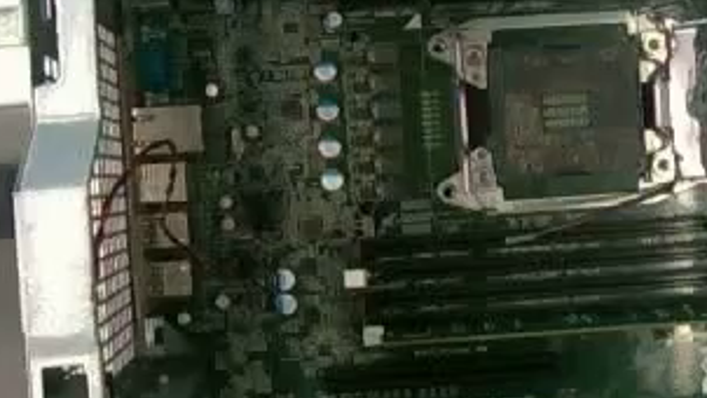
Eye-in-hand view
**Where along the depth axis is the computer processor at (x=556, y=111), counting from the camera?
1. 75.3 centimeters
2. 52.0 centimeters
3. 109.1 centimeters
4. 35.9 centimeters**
4.

